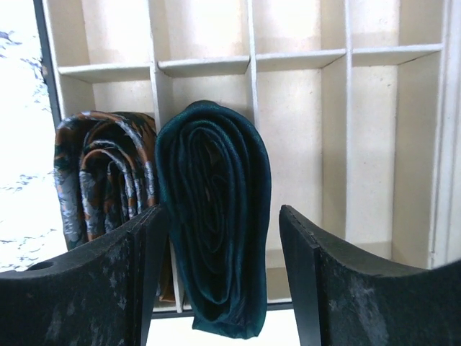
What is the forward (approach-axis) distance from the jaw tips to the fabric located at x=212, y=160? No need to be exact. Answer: It's 2 inches.
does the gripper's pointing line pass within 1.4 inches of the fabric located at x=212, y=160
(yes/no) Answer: Yes
